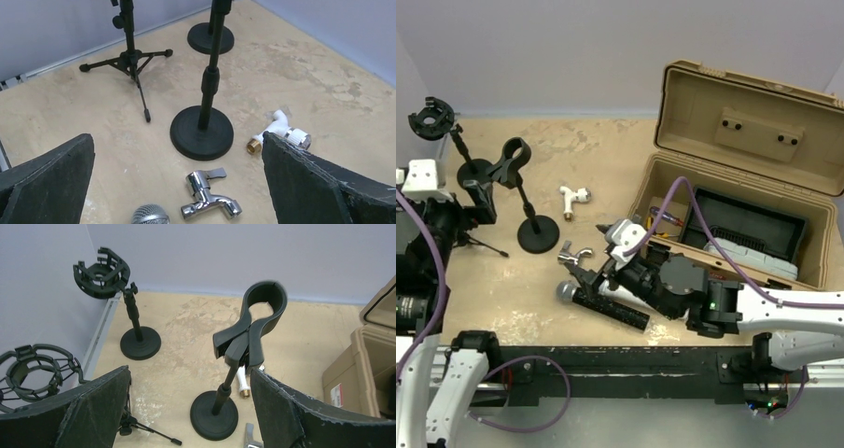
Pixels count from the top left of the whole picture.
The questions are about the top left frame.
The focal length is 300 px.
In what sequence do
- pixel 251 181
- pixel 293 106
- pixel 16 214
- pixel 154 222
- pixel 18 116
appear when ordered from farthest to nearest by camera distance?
1. pixel 293 106
2. pixel 18 116
3. pixel 251 181
4. pixel 154 222
5. pixel 16 214

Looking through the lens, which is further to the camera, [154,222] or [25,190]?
[154,222]

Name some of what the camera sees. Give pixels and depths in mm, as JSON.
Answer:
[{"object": "chrome tap", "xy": [209, 198], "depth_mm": 425}, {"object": "white fitting", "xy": [277, 125], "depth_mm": 522}]

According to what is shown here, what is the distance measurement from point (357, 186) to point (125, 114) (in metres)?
0.49

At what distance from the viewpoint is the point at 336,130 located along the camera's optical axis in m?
0.56

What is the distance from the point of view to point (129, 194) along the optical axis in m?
0.44

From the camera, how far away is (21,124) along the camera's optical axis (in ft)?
1.63

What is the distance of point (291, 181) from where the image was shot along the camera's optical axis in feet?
0.37

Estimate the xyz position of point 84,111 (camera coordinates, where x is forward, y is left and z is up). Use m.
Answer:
(0.529, 0.208, 0.001)

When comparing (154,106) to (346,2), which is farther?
(346,2)

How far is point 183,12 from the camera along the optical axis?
819 mm

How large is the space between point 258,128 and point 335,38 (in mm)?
357

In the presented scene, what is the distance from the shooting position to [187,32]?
2.338ft

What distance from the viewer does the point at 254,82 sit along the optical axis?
62.2cm

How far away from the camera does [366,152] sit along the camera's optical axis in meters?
0.53

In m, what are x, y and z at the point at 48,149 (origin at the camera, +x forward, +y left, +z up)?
(0.473, 0.247, -0.061)

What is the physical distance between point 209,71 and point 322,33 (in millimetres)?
473

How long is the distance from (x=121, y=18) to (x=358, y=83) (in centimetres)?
50.8
